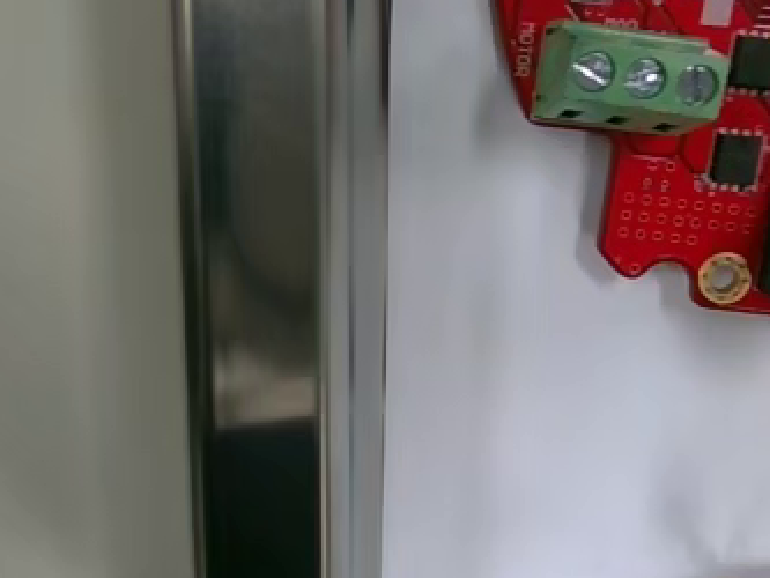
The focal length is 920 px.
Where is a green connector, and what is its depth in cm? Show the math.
Position in the image: (576, 72)
Edge pixels: (540, 68), (723, 93)
Apparent size = √((723 - 540)² + (93 - 68)²) = 185 px
True size ≈ 2.0 cm
Depth = focal length × true size / apparent size = 920 × 2.0 / 185 = 9.9 cm
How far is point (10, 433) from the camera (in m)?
0.11
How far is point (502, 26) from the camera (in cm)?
10.3
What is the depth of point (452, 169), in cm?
10.7
